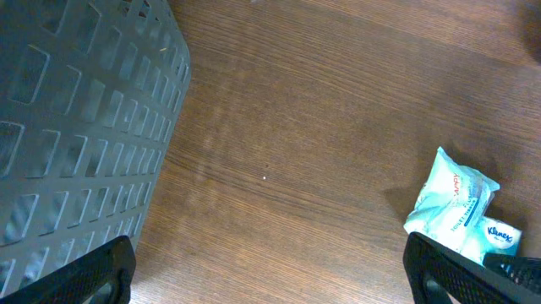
<question>Is the small teal-and-white Kleenex tissue pack seen at (457, 192) inside 100mm of the manipulator's finger tips? Reply YES or NO.</question>
<answer>NO.</answer>
